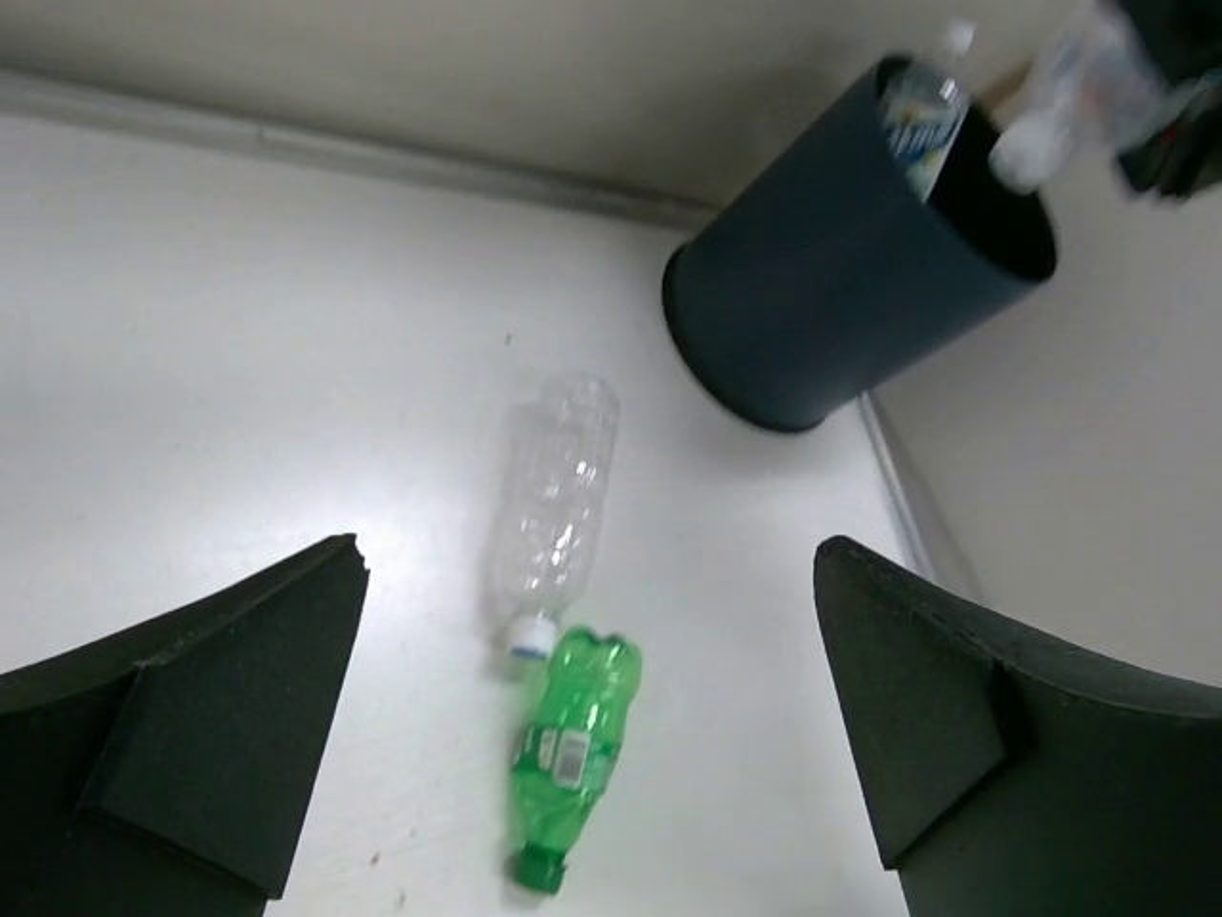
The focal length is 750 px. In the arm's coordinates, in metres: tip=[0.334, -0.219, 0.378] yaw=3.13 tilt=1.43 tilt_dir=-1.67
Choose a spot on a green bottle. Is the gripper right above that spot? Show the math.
Green bottle: pixel (575, 736)
Spot straight below the gripper: (275, 765)
Gap right in the picture ≈ 0.161 m
Gap up in the picture ≈ 0.022 m
Picture right, in the arm's axes = (cos(yaw), sin(yaw)) = (cos(3.13), sin(3.13)) = (-1.000, 0.012)
Picture up, in the arm's axes = (-sin(yaw), cos(yaw)) = (-0.012, -1.000)
Move = gap right × picture right + gap up × picture up = 0.161 × (-1.000, 0.012) + 0.022 × (-0.012, -1.000) = (-0.161, -0.020) m
Goal = tip + move = (0.334, -0.219) + (-0.161, -0.020) = (0.173, -0.239) m
Distance to move = √((-0.161)² + (-0.020)²) = 0.162 m
Lined up (within 0.02 m)? 0.162 ≥ 0.02, so no
